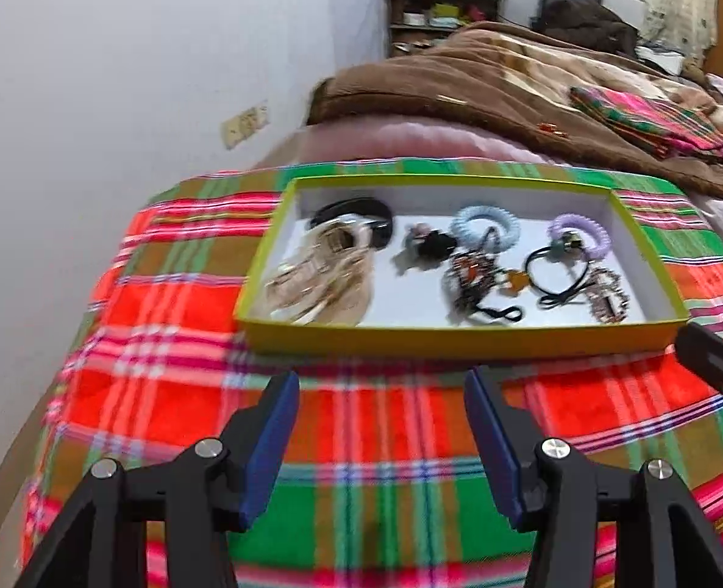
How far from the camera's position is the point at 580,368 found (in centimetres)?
19.3

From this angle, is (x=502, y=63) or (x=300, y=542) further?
(x=502, y=63)

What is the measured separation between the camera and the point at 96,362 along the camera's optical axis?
0.209 meters

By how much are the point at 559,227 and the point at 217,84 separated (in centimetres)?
109.3

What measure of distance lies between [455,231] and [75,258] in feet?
2.863

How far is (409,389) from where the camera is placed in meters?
0.197

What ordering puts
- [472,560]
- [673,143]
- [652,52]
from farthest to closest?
[652,52]
[673,143]
[472,560]

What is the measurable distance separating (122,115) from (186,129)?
232 millimetres

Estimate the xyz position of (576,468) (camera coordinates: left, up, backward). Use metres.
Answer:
(-0.046, -0.039, -0.066)

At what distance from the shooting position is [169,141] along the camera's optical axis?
88.2cm

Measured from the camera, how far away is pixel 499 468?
79mm

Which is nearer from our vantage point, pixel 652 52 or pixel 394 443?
pixel 394 443

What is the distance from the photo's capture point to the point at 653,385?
17.6 centimetres

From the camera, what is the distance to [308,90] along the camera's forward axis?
142.1 centimetres

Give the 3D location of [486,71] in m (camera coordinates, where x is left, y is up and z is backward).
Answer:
(-0.233, 0.421, -0.593)

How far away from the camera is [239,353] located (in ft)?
0.712

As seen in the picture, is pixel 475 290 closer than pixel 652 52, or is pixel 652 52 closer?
pixel 475 290

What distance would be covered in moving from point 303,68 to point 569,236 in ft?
4.740

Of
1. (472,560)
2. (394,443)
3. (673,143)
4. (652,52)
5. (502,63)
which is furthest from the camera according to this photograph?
(652,52)

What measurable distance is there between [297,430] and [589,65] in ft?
3.972

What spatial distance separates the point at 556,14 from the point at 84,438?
2.550 meters

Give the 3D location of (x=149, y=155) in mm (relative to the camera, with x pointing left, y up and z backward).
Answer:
(570, 360, -834)

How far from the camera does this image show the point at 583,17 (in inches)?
56.20
